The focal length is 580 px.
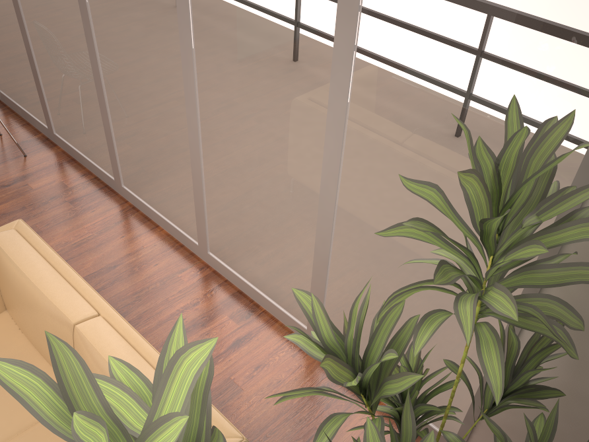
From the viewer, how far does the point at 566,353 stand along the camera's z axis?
1858mm

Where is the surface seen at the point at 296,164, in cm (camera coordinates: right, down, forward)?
(1, -27, 282)

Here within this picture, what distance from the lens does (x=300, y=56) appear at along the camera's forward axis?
2.51 metres

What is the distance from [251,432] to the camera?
2.96 meters

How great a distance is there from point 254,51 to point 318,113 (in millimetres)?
431

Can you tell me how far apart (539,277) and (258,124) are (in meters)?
1.67

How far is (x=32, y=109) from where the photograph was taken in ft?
16.7

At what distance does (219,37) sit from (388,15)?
1.00m

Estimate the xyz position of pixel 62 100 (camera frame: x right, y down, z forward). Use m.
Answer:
(-1.77, -0.91, 4.53)

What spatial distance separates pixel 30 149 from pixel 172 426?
4827 millimetres

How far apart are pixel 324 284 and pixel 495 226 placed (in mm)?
1665

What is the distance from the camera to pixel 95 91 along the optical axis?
4.05m

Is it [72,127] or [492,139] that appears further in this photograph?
[72,127]

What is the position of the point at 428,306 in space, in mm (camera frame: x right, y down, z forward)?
(591, 377, 2568)

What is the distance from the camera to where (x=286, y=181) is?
2.93m

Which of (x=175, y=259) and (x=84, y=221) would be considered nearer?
(x=175, y=259)

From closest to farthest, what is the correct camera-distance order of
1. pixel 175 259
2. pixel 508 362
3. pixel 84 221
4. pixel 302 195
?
pixel 508 362 → pixel 302 195 → pixel 175 259 → pixel 84 221

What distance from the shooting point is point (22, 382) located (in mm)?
920

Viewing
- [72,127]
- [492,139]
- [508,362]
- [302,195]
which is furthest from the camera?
[72,127]

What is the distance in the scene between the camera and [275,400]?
3.12 meters

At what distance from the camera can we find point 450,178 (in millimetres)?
2208

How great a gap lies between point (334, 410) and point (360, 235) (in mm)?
1039

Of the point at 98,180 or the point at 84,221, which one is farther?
the point at 98,180
